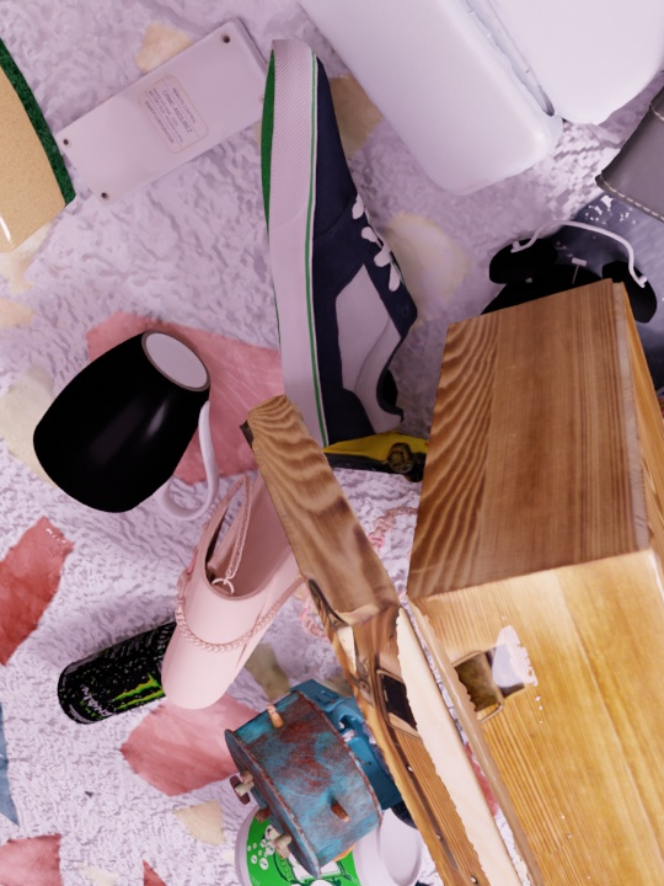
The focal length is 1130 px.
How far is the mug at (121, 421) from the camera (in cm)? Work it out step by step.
Opposite edges: (185, 342), (68, 496)
Actual size ≈ 12.1 cm
Apparent size = √((185 − 68)² + (496 − 342)²) = 193 px
Depth = focal length × actual size / apparent size = 1130 × 12.1 / 193 = 70.8 cm
